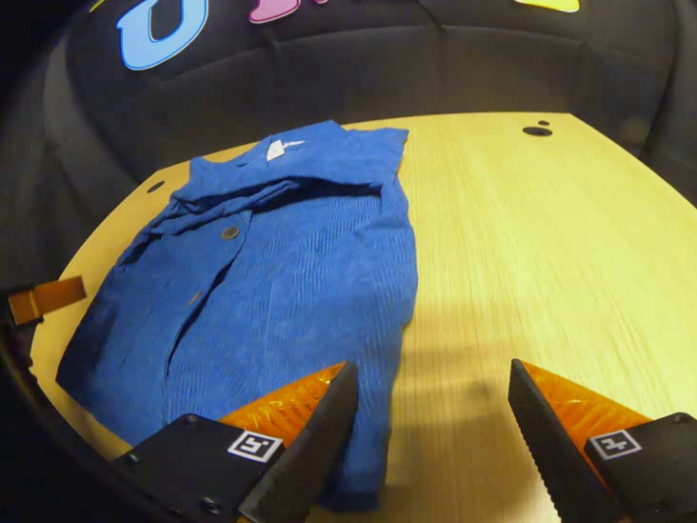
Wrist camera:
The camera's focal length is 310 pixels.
camera depth of pixel (239, 231): 33.5 cm
pixel (419, 309) range from camera: 21.0 cm
measured distance pixel (419, 309) to pixel (212, 58): 71.1 cm
depth at pixel (212, 58): 48.3 cm
pixel (245, 204) depth value: 35.1 cm
